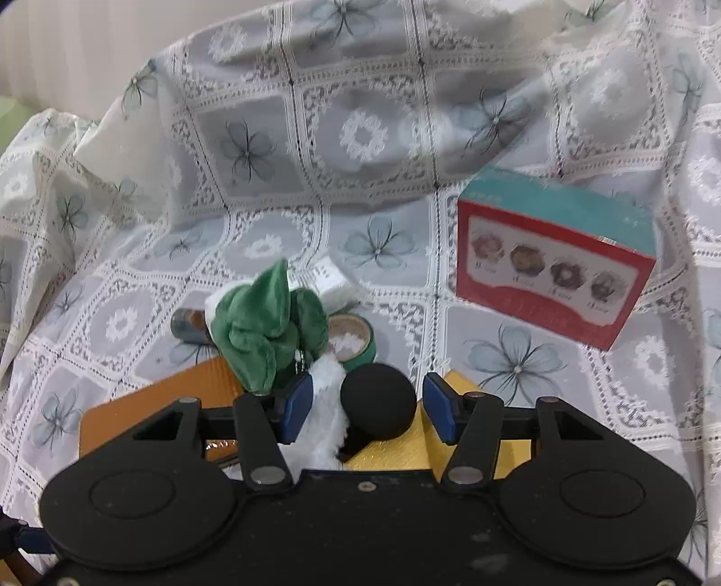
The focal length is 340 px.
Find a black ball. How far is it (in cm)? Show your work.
Position in the image: (379, 401)
Opposite edges: (344, 380), (412, 418)
Apparent span = sqrt((412 - 344)^2 + (418 - 380)^2) = 78 px
Physical span ≈ 3.7 cm
Distance = focal length * physical span / apparent span = 340 * 3.7 / 78 = 16.1 cm
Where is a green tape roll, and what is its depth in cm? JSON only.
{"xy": [352, 341], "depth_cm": 23.1}
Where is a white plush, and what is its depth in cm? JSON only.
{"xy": [325, 392], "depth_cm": 16.2}
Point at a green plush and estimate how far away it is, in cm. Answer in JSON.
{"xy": [266, 334], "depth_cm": 18.5}
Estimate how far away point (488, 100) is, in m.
0.251
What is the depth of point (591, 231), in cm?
16.8
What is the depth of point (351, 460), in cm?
14.9
